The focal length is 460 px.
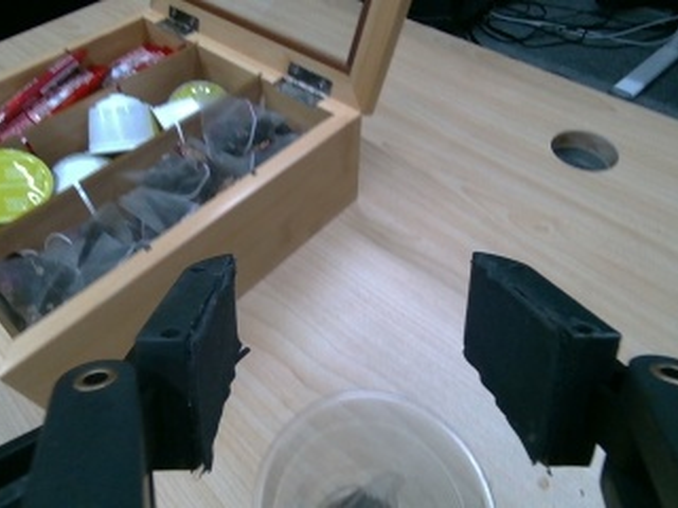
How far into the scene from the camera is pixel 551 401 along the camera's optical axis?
0.243ft

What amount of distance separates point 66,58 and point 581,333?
0.37 m

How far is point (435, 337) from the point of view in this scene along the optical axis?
273 mm

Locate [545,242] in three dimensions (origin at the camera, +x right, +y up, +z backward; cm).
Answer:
(13.8, 0.8, -31.7)

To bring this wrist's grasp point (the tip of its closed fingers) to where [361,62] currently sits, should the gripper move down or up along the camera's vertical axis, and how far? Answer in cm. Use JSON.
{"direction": "up", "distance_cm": 12.1}

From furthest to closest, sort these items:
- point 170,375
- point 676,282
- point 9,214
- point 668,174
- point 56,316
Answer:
point 668,174
point 676,282
point 9,214
point 56,316
point 170,375

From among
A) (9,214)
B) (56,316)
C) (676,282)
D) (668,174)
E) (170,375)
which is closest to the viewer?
(170,375)

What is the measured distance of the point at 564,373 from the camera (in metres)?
0.07

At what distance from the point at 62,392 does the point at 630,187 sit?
389 millimetres

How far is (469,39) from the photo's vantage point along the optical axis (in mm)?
1724

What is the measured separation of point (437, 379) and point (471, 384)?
0.02 meters

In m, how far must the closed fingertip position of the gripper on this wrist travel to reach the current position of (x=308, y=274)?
0.19

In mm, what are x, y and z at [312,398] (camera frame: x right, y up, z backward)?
(-15, -79, -249)

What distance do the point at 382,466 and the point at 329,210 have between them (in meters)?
0.19

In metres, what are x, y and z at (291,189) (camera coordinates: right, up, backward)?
(-0.028, 0.038, -0.267)

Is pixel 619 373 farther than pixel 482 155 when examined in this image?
No

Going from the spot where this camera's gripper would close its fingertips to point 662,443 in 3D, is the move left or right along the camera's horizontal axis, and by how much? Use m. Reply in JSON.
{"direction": "right", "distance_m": 0.036}

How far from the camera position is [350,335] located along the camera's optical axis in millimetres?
273

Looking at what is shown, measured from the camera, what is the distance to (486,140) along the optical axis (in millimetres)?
382

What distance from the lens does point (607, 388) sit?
7.2cm

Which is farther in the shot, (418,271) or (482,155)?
(482,155)

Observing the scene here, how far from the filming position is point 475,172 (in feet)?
1.18

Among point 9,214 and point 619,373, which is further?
point 9,214

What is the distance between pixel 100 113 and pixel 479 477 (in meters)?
0.29

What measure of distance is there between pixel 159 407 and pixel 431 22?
1.81 meters

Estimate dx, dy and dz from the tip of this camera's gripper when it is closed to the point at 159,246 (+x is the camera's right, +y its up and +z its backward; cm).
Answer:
(-8.9, 1.0, -10.4)

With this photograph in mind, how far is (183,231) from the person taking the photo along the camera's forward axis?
8.77 inches
